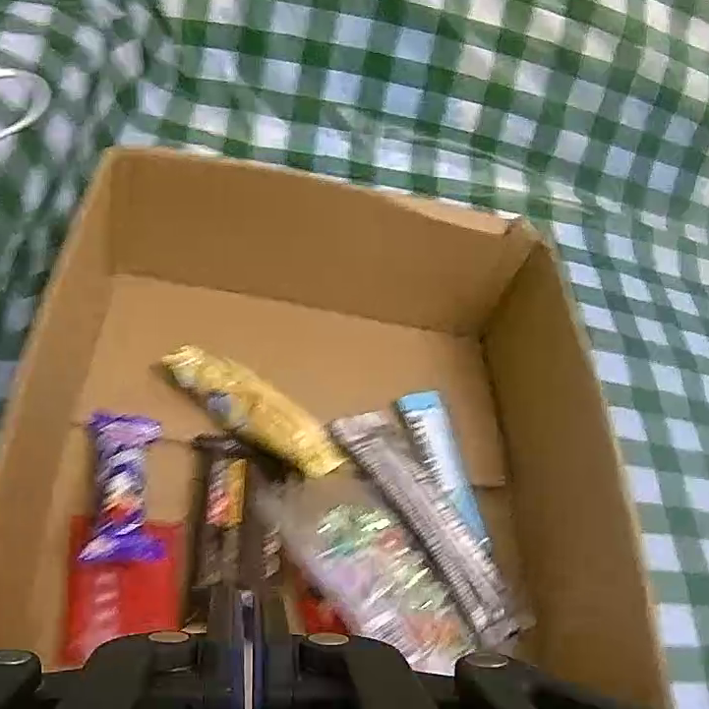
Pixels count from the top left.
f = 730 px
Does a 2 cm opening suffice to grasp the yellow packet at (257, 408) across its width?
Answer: Nope.
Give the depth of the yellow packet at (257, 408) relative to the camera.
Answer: Approx. 40.5 cm.
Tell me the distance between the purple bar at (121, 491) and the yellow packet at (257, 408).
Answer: Approx. 9.3 cm.
